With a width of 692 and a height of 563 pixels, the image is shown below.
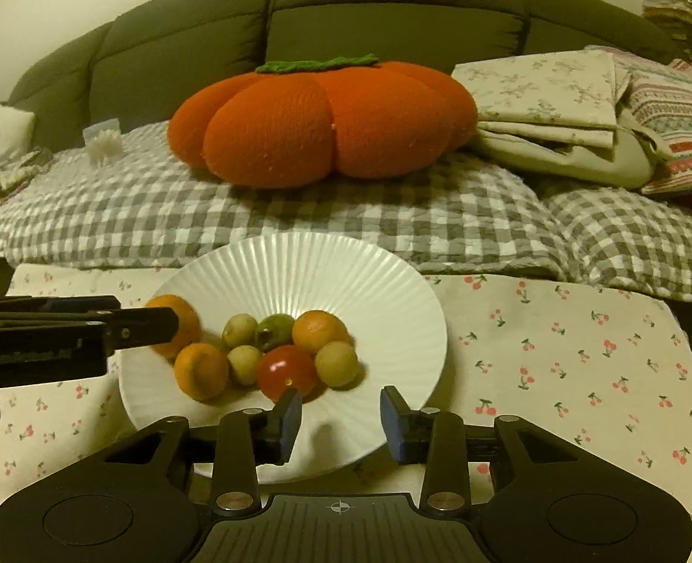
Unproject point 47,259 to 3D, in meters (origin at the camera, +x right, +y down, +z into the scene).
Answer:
(-0.395, -0.039, 0.358)

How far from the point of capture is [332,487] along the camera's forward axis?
171 millimetres

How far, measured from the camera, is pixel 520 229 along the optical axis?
304 mm

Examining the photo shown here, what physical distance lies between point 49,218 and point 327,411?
46.2 centimetres

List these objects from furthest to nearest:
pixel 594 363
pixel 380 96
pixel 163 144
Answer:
1. pixel 163 144
2. pixel 380 96
3. pixel 594 363

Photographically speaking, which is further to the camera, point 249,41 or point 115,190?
point 249,41

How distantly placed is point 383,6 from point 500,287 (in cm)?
69.1

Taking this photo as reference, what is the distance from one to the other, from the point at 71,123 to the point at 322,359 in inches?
44.42

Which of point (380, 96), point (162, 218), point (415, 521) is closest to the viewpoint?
point (415, 521)

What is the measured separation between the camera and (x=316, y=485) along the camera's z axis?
0.563ft

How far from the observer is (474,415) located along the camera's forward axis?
0.665ft

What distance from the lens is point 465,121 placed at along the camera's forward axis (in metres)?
0.340

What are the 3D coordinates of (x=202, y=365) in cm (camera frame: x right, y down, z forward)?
(-8.2, 4.7, 19.2)

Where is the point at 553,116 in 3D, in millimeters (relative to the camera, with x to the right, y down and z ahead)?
(261, -214, 369)

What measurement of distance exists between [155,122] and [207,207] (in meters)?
0.631

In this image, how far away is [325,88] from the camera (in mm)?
299

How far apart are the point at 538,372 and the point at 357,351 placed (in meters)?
0.130

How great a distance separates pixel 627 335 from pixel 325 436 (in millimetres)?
253

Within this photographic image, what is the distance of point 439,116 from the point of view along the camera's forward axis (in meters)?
0.298

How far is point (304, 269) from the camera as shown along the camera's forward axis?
0.286m

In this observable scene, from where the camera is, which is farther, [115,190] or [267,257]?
[115,190]

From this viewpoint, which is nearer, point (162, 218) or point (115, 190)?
point (162, 218)

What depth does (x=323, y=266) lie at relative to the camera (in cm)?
28.3
